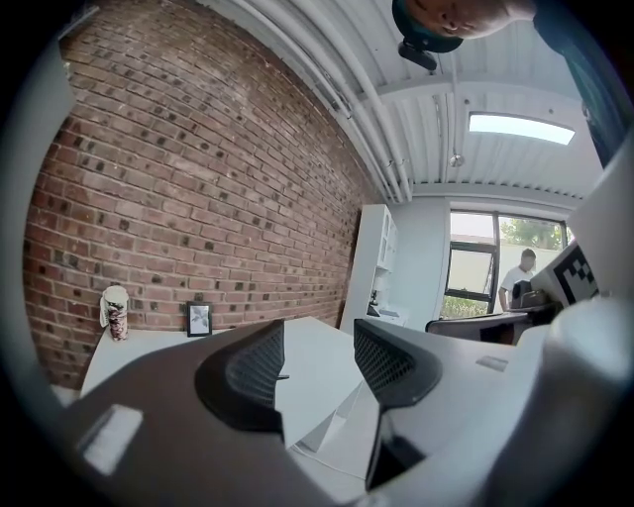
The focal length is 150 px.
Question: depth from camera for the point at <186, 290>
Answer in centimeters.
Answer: 50.2 centimeters

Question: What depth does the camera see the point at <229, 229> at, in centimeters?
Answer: 63.2 centimeters

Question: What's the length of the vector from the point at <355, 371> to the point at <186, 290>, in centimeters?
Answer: 79.9 centimeters

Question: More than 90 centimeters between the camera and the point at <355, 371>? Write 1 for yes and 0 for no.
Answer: 0

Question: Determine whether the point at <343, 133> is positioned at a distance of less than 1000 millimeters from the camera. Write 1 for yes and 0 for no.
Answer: 0

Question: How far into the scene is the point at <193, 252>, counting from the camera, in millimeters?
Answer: 518 millimeters

